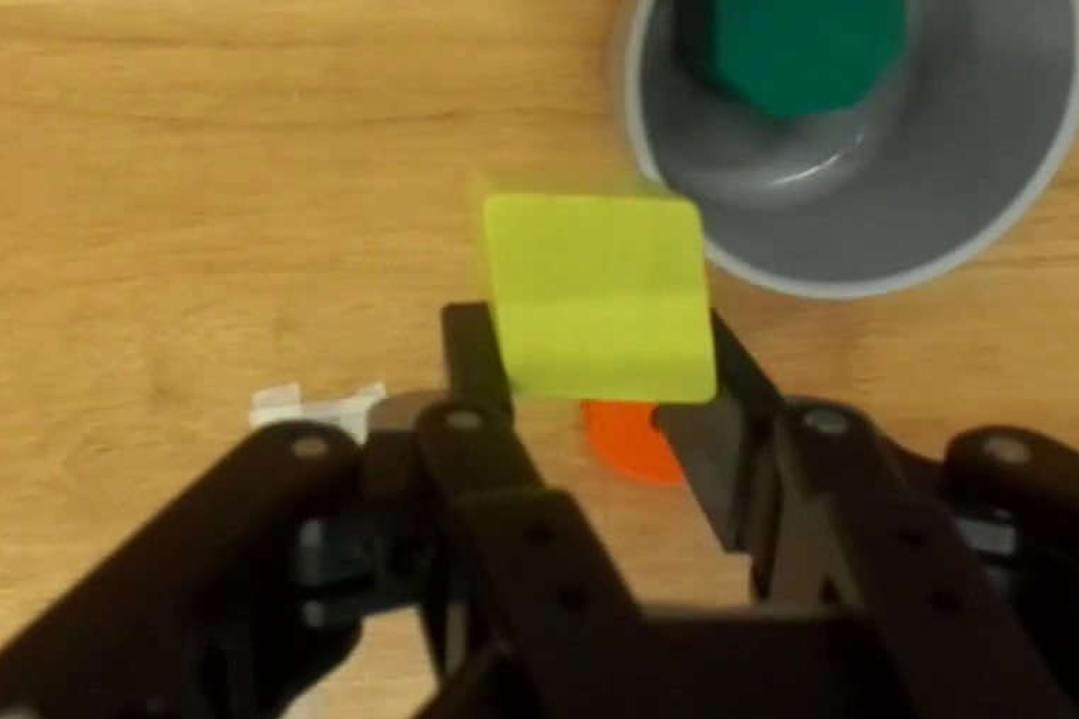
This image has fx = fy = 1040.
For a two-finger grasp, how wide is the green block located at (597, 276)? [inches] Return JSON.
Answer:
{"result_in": 1.2}
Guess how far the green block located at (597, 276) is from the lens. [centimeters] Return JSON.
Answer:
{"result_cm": 14.5}
